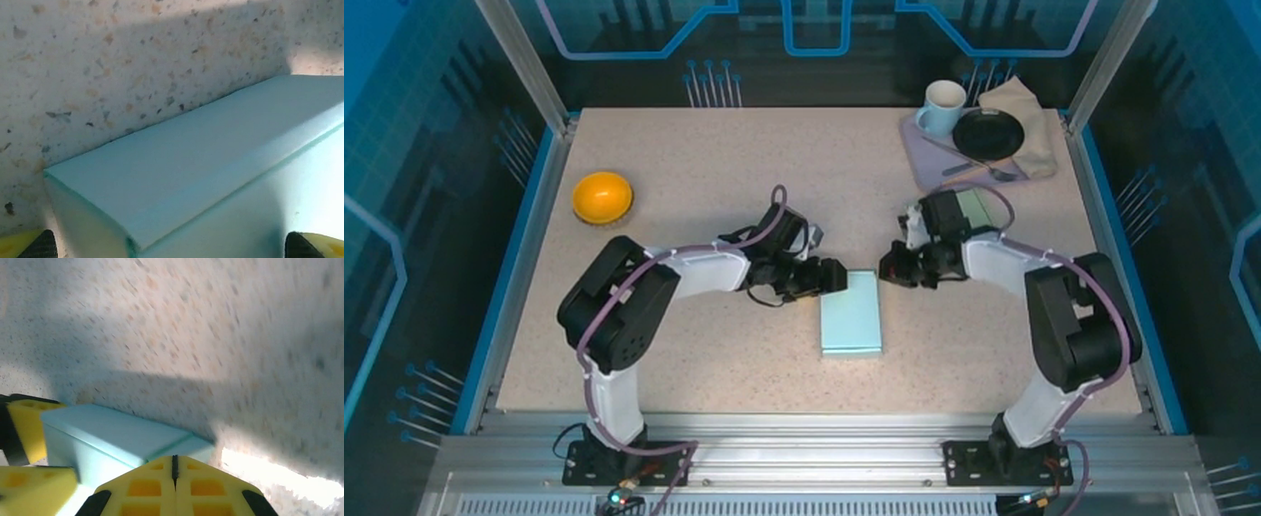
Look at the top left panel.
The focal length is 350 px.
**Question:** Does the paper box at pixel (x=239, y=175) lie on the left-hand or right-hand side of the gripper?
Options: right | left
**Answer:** right

